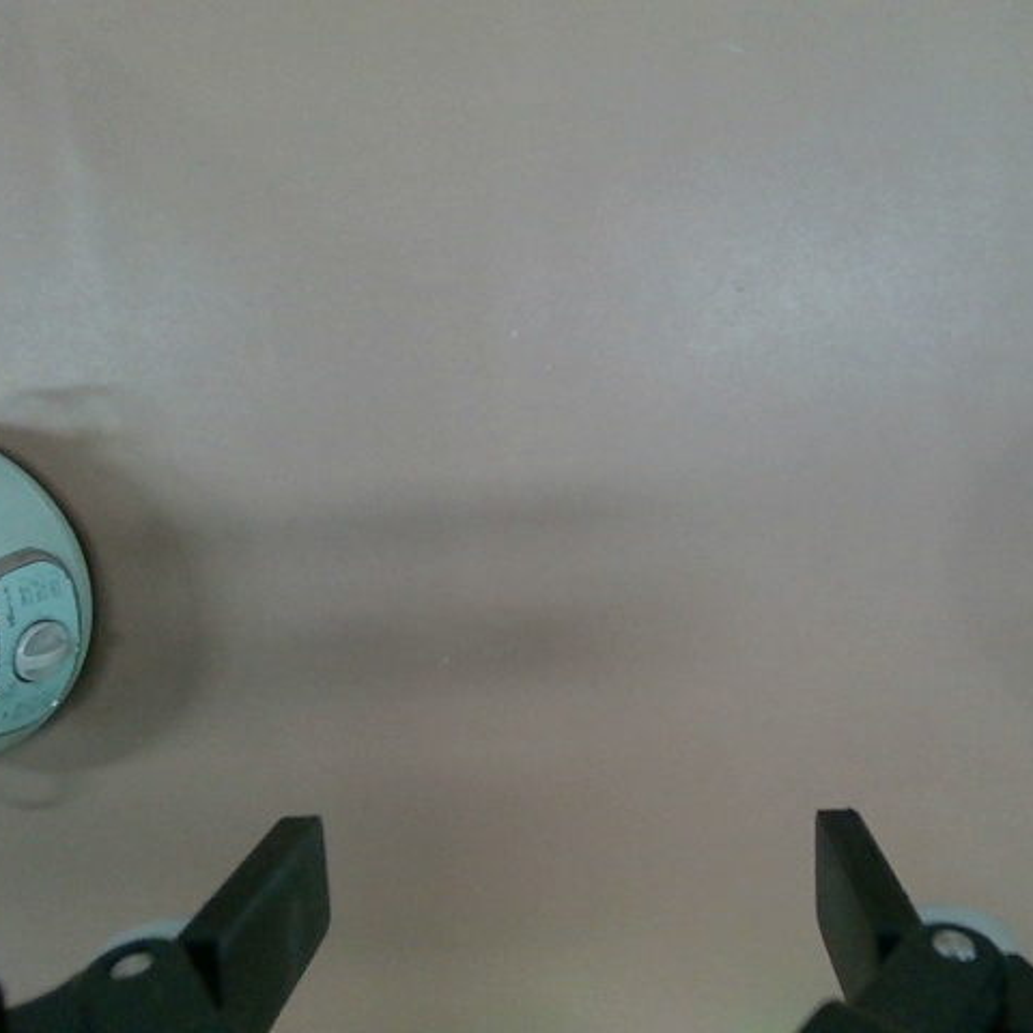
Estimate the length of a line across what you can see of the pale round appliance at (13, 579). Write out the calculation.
True size ≈ 18.7 cm
Opposite edges: (13, 463), (13, 743)
Size in the image = 743 - 463 = 280 px
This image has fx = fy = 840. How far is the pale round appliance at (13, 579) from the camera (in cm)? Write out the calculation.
Distance from the camera = focal length · true size / size in the image = 840 · 18.7 / 280 = 56.1 cm
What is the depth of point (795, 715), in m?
0.609
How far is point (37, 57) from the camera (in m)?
0.553
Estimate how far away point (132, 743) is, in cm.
63.3
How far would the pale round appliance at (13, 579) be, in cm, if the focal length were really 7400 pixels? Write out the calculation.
Distance from the camera = focal length · true size / size in the image = 7400 · 18.7 / 280 = 494.2 cm
